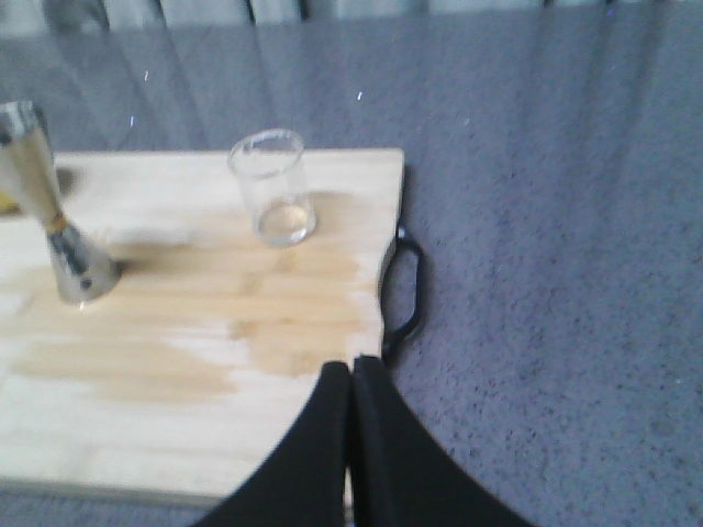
[request] Guess how far the spot at pixel (x=480, y=55) is from the lens. (Unit: centimeters) Just the number.
[reply] 58.5
[request] Depth to the spot at pixel (x=310, y=239), please. (Unit: centimeters) Just the number.
[reply] 37.2
[request] Compare the spot at pixel (x=317, y=469) with the spot at pixel (x=253, y=309): which one is closer to the camera?
[reply] spot at pixel (x=317, y=469)
